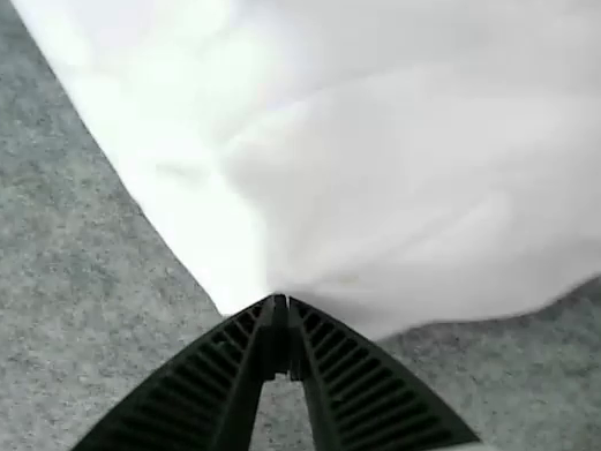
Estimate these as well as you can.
Query: Along the viewing direction, how far away is the point at (485, 112)?
Result: ~14.8 centimetres
Query: Give me the range from the camera to the point at (164, 323).
Result: ~19.8 centimetres
Query: Give me the depth of the point at (465, 135).
Result: ~15.0 centimetres
